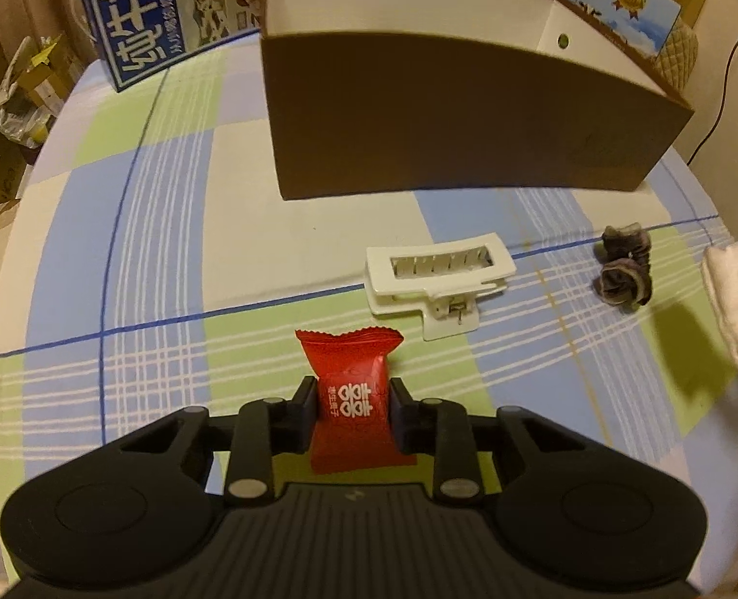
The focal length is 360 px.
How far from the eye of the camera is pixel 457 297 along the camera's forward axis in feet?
0.624

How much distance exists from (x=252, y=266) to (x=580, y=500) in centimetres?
20.0

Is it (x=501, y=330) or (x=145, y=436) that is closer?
(x=145, y=436)

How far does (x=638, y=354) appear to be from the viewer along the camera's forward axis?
0.207 meters

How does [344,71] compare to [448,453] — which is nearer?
[448,453]

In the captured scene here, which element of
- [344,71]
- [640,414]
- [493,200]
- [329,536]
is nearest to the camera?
[329,536]

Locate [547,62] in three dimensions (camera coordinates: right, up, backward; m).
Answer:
(0.101, 0.131, -0.152)

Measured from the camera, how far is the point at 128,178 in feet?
0.754

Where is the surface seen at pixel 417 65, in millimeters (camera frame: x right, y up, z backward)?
(25, 117, -153)

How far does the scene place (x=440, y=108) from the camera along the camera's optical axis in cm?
18.0

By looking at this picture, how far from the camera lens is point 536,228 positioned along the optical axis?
9.63 inches

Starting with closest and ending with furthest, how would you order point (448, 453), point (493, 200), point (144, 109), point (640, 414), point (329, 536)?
1. point (329, 536)
2. point (448, 453)
3. point (640, 414)
4. point (493, 200)
5. point (144, 109)

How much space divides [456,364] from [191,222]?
190mm

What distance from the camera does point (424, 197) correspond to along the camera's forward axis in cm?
24.5

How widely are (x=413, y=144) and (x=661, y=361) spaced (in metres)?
0.242

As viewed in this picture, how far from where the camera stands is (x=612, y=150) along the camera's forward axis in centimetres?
22.6

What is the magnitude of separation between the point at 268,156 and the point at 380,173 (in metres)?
0.090

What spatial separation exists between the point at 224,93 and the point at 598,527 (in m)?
0.380

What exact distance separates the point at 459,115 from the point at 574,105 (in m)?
0.083

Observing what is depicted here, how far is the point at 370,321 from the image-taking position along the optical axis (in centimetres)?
20.2

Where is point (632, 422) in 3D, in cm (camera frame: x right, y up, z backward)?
(17.6, -8.1, -18.3)

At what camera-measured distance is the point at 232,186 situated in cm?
23.4

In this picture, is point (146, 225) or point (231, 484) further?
point (146, 225)
